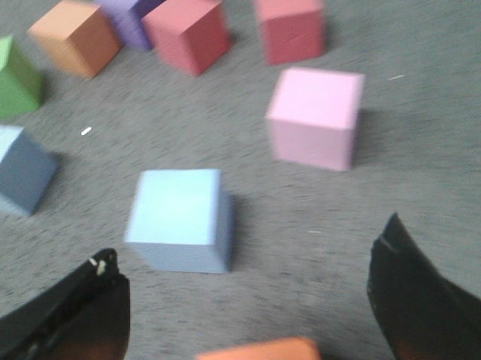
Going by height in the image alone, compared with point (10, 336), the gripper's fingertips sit higher.
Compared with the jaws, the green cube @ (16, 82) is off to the left.
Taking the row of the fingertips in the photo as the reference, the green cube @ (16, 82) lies above it.
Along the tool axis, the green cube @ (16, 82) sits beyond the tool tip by 31 cm.
